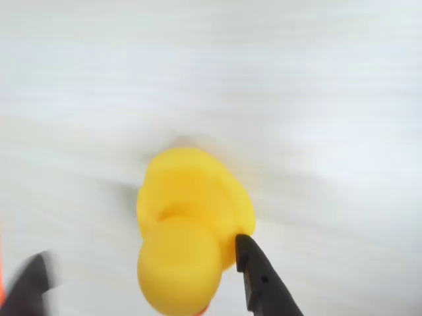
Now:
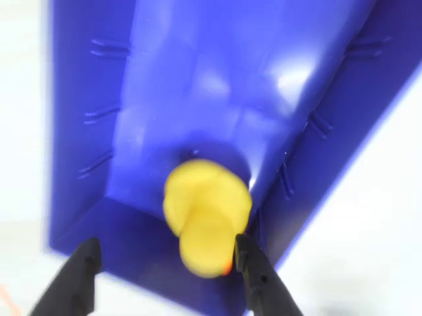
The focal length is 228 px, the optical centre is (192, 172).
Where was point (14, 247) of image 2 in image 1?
out of view
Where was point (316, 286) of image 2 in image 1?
out of view
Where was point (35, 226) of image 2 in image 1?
out of view
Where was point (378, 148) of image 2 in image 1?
out of view
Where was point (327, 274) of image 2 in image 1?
out of view
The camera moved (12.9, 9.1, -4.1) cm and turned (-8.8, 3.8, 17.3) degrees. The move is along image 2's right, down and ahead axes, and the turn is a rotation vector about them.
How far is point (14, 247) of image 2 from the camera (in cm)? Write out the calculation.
Match in image 1: out of view, so can't triangulate
Estimated depth ~ 23.3 cm
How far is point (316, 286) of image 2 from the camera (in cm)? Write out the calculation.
Match in image 1: out of view, so can't triangulate
Estimated depth ~ 16.9 cm
